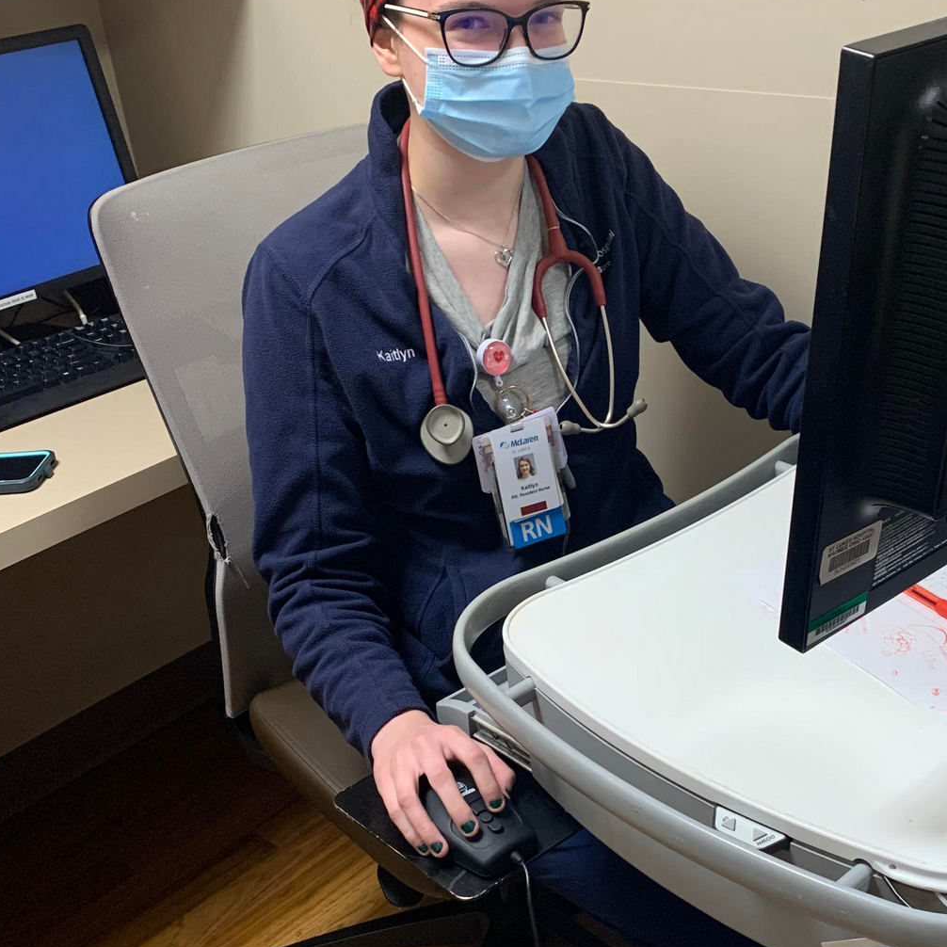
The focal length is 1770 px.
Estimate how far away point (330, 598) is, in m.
1.820
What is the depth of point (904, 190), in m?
1.064
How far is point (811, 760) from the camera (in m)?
1.285
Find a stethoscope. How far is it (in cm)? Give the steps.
Position in the image: (445, 414)
Endpoints: (464, 456), (529, 160)
Span in the image = sqrt((529 - 464)^2 + (456 - 160)^2) = 303 px
True span: about 30.6 cm
Depth = focal length * true span / span in the image = 1770 * 30.6 / 303 = 178.8 cm
